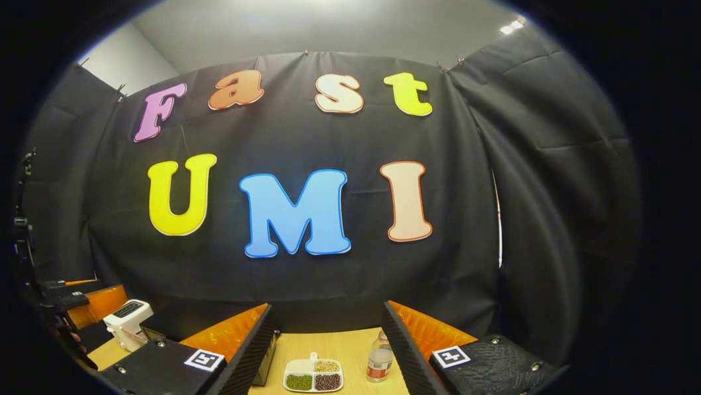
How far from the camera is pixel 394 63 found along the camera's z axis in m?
0.803

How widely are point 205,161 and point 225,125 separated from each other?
16.7 cm

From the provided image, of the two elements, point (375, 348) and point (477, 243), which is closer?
point (375, 348)

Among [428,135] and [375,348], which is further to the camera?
[428,135]

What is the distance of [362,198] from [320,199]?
5.44 inches

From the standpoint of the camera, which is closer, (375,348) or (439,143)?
(375,348)

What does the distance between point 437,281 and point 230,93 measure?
1.166 m

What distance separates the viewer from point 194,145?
60.8 cm

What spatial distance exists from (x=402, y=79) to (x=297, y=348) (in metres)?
1.242

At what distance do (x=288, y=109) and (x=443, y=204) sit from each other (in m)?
0.683

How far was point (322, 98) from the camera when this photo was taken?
717 mm

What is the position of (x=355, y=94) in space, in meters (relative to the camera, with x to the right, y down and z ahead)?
(0.030, -0.458, 0.743)

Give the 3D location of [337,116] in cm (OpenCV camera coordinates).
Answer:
(-3.7, -33.3, 71.5)

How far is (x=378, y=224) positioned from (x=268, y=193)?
1.242ft

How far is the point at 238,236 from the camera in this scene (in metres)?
0.609

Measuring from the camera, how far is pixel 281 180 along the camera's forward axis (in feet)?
2.143

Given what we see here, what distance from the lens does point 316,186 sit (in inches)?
26.32

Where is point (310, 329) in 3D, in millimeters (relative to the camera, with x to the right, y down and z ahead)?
(-132, 536, 610)

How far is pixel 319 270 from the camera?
0.644 metres

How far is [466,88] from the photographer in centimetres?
74.3

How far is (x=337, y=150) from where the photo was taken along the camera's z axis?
69.8 cm
